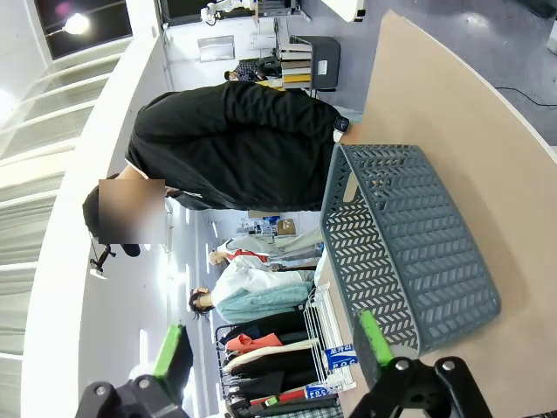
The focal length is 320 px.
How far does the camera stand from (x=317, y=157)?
34.45 inches

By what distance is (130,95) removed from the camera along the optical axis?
9.894 ft

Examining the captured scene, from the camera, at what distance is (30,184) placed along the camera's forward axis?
2575 mm

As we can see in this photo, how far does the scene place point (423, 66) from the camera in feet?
1.373

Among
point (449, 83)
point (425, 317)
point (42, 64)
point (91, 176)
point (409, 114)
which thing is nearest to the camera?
point (425, 317)

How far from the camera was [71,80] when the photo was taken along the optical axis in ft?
11.898

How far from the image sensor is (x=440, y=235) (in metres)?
0.368

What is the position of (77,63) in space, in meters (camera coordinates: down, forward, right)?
(-2.258, 3.814, -3.098)

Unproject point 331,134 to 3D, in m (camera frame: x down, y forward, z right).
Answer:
(-0.203, 0.834, 0.143)

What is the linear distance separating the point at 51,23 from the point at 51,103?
5.129ft

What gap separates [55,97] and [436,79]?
4562 millimetres

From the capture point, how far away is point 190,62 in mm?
4605

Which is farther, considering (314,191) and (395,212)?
(314,191)

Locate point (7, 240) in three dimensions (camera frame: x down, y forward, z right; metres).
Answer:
(0.280, 2.209, -2.591)

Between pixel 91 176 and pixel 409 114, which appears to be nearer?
pixel 409 114

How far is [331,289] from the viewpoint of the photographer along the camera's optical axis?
1.088 m

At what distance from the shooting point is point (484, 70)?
0.977 metres

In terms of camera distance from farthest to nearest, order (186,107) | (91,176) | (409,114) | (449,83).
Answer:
(91,176), (186,107), (409,114), (449,83)

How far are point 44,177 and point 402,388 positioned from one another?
357.0cm

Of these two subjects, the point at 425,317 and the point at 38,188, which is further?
the point at 38,188

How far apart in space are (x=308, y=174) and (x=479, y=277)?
0.614m

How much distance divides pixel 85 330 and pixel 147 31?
4.152m

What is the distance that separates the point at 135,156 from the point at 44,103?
3.780m
